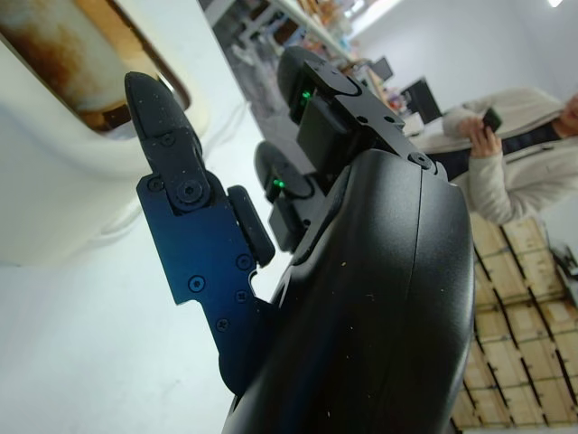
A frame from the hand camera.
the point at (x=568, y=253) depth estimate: 196.4 cm
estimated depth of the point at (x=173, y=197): 7.5 cm
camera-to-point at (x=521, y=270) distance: 204.9 cm
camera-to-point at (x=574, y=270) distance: 190.6 cm
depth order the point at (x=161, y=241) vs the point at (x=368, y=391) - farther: the point at (x=161, y=241)
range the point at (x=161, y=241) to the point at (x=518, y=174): 111.7 cm
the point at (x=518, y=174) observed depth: 85.0 cm
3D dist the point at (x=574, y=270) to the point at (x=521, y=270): 33.3 cm
